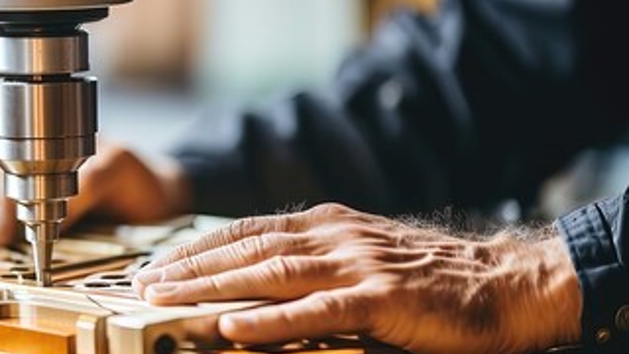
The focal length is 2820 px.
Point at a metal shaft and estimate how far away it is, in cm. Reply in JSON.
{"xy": [40, 120], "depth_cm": 119.9}
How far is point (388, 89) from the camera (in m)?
1.70
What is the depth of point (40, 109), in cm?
119.7
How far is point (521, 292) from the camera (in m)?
1.20
